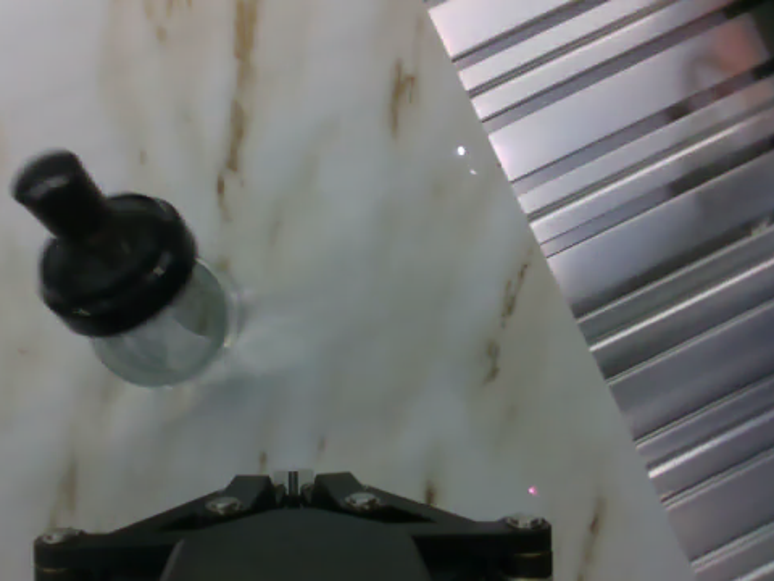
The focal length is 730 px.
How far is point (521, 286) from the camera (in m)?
0.415
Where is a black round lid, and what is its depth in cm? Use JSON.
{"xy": [120, 250], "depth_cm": 26.7}
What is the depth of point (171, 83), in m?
0.397
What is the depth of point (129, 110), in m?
0.395
